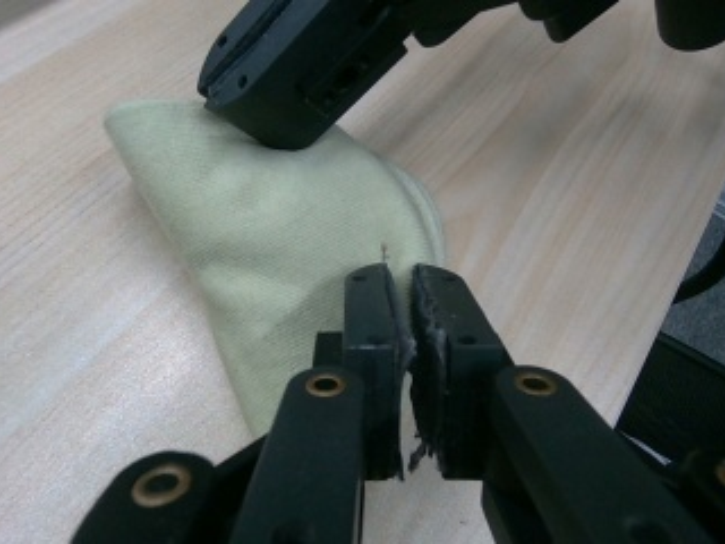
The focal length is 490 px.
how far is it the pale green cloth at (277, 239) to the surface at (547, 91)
about 5.2 inches
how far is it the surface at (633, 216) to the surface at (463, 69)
about 3.0 inches
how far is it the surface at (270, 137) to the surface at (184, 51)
about 2.9 inches
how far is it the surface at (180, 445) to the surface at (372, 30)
about 3.8 inches
